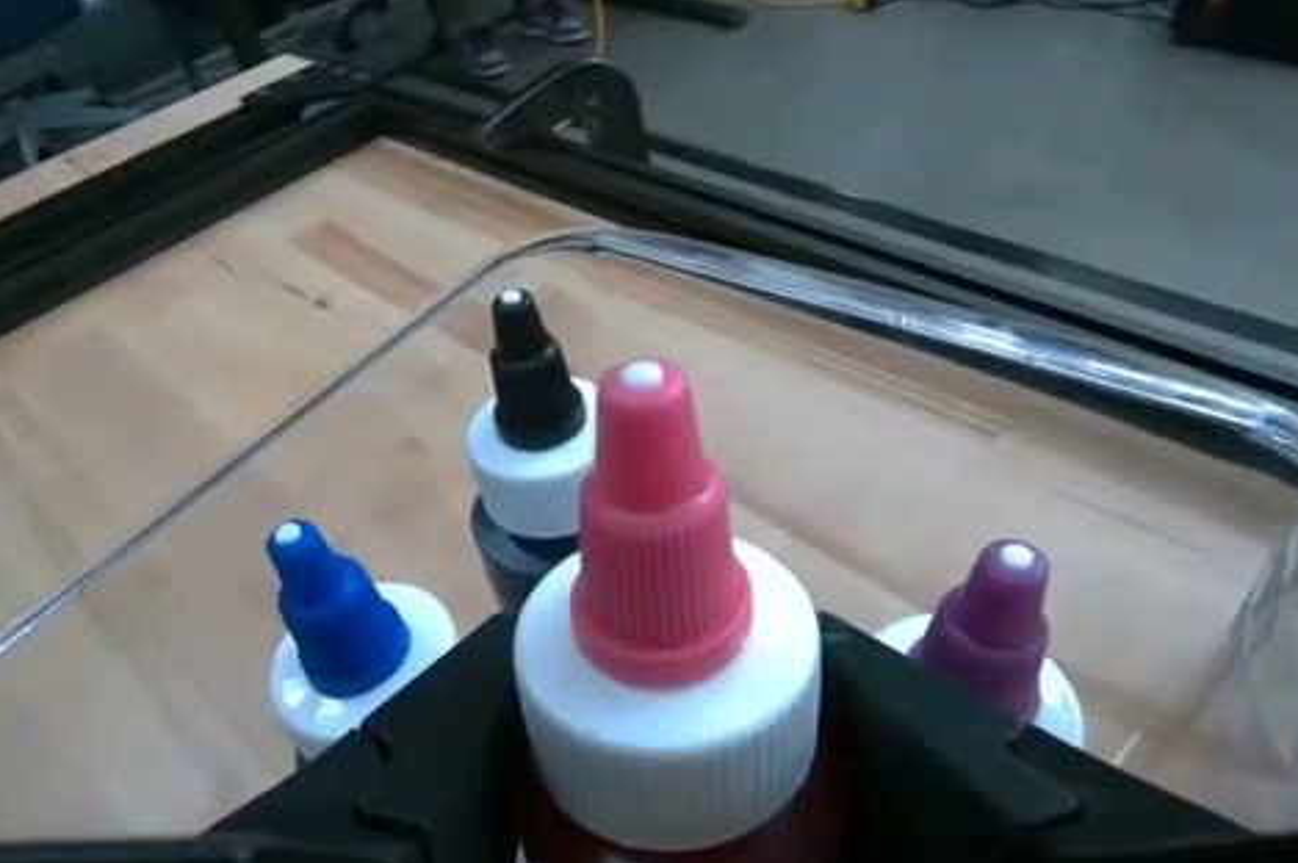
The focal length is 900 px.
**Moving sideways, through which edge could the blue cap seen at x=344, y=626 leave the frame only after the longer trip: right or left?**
Right.

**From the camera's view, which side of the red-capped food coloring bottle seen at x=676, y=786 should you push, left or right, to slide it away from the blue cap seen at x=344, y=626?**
Left.

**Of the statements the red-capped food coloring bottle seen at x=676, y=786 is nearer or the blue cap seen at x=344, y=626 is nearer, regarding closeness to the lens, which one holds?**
The red-capped food coloring bottle is nearer.

